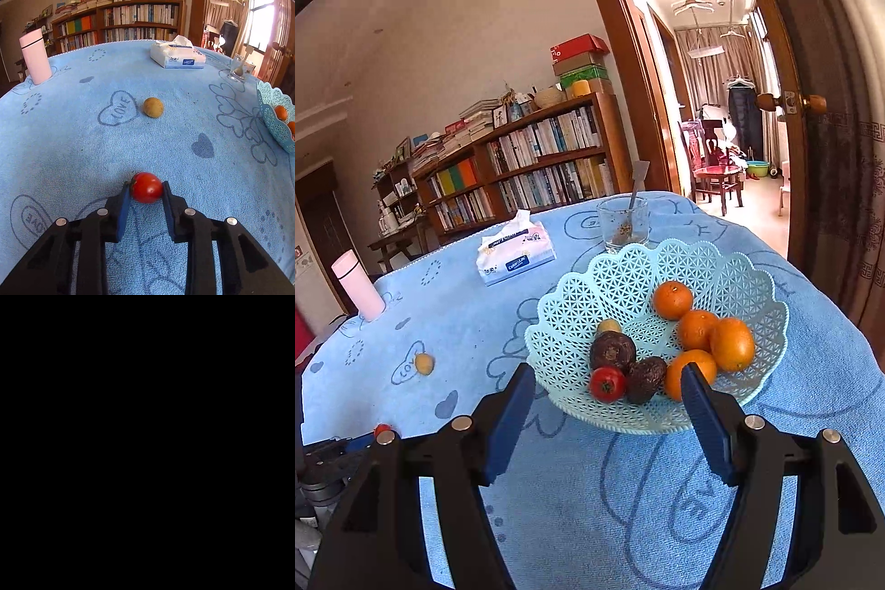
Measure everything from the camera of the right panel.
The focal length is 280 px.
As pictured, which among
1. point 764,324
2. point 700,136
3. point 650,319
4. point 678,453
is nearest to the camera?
point 678,453

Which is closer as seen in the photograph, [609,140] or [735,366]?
[735,366]

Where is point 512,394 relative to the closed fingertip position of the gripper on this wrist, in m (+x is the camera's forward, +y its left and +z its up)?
(-0.035, 0.037, 0.002)

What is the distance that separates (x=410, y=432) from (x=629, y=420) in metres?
0.236

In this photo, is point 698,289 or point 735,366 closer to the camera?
point 735,366

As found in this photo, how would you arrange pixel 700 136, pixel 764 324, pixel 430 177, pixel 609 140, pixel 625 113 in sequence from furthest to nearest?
pixel 700 136, pixel 430 177, pixel 625 113, pixel 609 140, pixel 764 324

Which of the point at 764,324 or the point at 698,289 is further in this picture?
the point at 698,289

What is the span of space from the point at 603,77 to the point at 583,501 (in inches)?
58.16

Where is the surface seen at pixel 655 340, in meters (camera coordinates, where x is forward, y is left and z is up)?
(0.255, -0.061, -0.043)

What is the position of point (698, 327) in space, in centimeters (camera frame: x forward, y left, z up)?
(21.5, -8.8, -2.6)

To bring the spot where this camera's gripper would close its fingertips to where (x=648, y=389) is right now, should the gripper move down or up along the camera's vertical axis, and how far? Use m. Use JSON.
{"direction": "down", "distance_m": 0.029}

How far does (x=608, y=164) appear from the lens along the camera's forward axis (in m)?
1.142

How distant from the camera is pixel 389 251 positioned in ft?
8.575

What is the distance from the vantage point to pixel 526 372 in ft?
0.358

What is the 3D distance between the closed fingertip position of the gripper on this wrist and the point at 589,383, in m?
0.085

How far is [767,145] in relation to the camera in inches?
126.07

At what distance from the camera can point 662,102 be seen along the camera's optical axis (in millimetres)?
1224

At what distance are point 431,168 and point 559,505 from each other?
2140mm

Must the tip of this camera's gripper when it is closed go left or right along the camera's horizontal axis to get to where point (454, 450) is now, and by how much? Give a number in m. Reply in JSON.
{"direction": "left", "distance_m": 0.046}

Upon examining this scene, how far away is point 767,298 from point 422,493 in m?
0.349

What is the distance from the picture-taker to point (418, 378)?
299 mm

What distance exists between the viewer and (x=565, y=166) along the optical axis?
132.4 cm

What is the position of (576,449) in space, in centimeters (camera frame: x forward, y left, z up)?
(18.9, 1.2, -11.7)

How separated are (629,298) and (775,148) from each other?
4563 mm

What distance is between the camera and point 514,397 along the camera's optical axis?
9.4cm

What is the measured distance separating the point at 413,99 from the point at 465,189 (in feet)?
3.694

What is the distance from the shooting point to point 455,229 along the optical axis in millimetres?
1926
